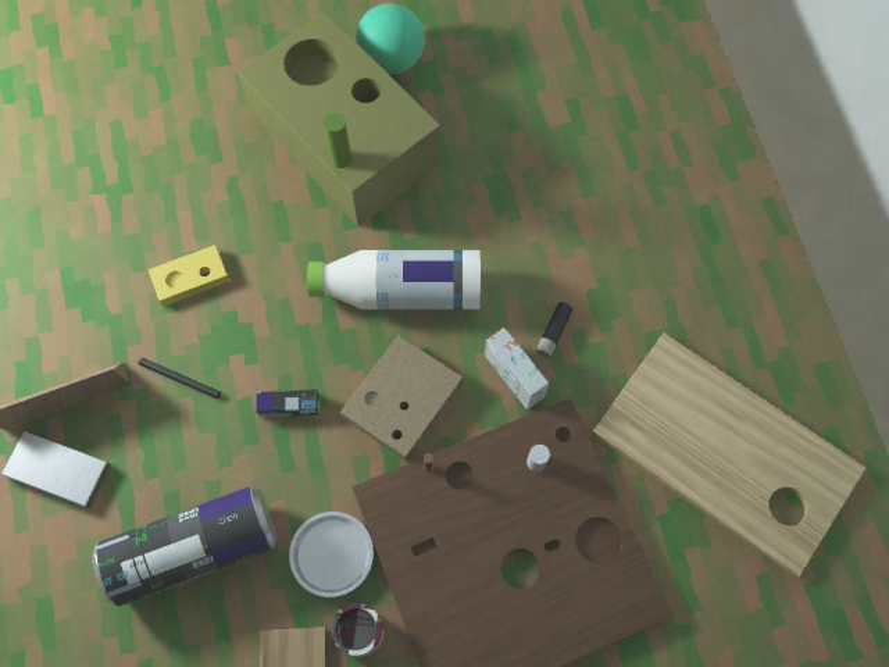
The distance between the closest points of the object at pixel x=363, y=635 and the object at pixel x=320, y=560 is 11 mm.
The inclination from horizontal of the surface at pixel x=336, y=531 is 0 deg.
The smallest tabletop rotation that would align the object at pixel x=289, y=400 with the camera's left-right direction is 3 deg.
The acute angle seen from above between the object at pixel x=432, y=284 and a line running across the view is 0 deg.
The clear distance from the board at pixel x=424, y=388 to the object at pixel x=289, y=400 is 19 mm.
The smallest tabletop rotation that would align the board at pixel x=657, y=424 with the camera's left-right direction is 37 deg.
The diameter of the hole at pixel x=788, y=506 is 32 mm.
